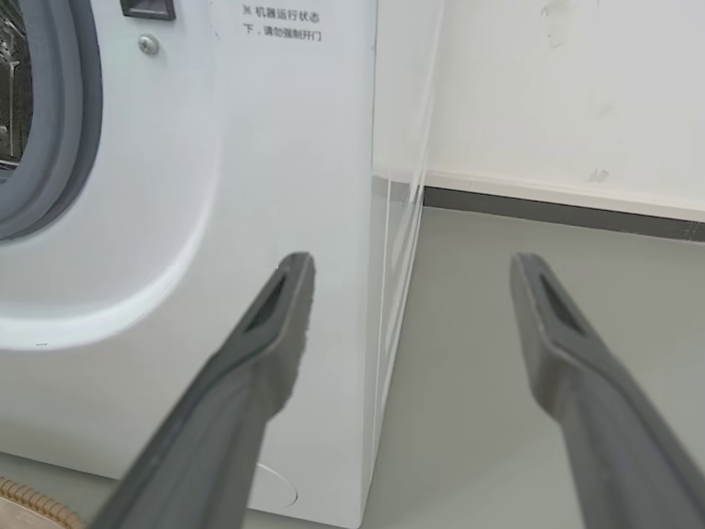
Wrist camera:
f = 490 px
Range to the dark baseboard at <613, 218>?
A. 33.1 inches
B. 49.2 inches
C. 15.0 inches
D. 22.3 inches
A. 33.1 inches
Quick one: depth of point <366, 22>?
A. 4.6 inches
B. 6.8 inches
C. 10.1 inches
B. 6.8 inches
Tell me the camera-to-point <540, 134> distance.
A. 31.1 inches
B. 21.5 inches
A. 31.1 inches
